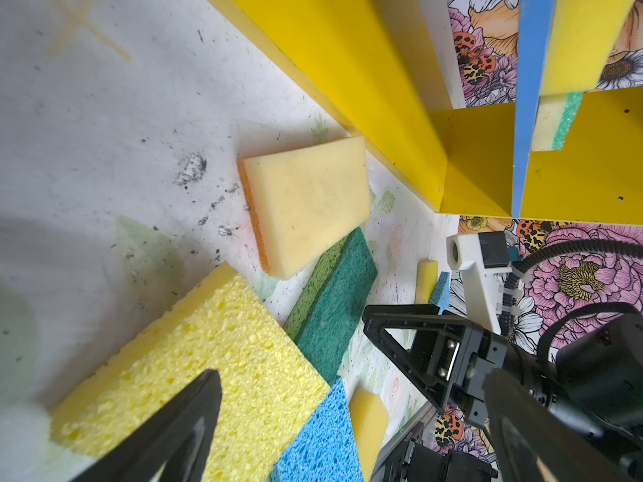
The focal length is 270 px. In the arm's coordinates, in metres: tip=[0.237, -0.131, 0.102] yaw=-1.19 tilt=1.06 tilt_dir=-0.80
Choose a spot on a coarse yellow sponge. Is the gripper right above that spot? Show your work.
Coarse yellow sponge: pixel (218, 330)
Spot straight below the gripper: (231, 337)
Gap right in the picture: about -0.005 m
Gap up in the picture: about 0.005 m
Picture right, in the arm's axes = (cos(yaw), sin(yaw)) = (cos(-1.19), sin(-1.19)) = (0.372, -0.928)
Picture up, in the arm's axes = (-sin(yaw), cos(yaw)) = (0.928, 0.372)
Move = gap right * picture right + gap up * picture up = -0.005 * (0.372, -0.928) + 0.005 * (0.928, 0.372) = (0.003, 0.007) m
New position = tip + move = (0.237, -0.131) + (0.003, 0.007) = (0.240, -0.124) m
Distance to move = sqrt(0.003^2 + 0.007^2) = 0.008 m
Lined up (within 0.02 m)? 0.008 < 0.02, so yes
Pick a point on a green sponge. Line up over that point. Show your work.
Green sponge: pixel (322, 340)
Spot straight below the gripper: (231, 337)
Gap right in the picture: about 0.084 m
Gap up in the picture: about -0.042 m
Picture right, in the arm's axes = (cos(yaw), sin(yaw)) = (cos(-1.19), sin(-1.19)) = (0.372, -0.928)
Picture up, in the arm's axes = (-sin(yaw), cos(yaw)) = (0.928, 0.372)
Move = gap right * picture right + gap up * picture up = 0.084 * (0.372, -0.928) + (-0.042) * (0.928, 0.372) = (-0.008, -0.094) m
New position = tip + move = (0.237, -0.131) + (-0.008, -0.094) = (0.229, -0.225) m
Distance to move = sqrt((-0.008)^2 + (-0.094)^2) = 0.094 m
Lined up before the move (within 0.02 m)? 0.094 >= 0.02, so no
